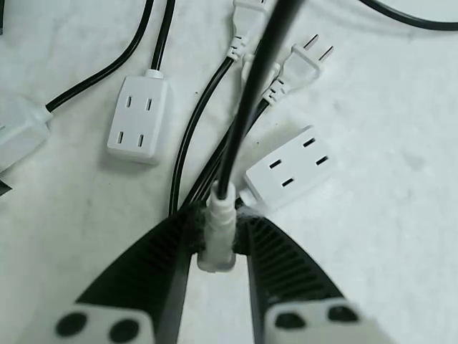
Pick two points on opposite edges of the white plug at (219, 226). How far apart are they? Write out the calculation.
True size ≈ 1.2 cm
Opposite edges: (204, 225), (236, 228)
Size in the image = √((236 − 204)² + (228 − 225)²) = 32 px
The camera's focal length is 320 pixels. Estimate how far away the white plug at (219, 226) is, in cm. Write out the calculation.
Depth = focal length × true size / size in the image = 320 × 1.2 / 32 = 12.0 cm
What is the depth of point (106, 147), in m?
0.18
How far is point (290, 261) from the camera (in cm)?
10.1
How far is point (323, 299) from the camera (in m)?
0.08
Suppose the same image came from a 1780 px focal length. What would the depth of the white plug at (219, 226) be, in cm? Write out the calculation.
Depth = focal length × true size / size in the image = 1780 × 1.2 / 32 = 66.8 cm
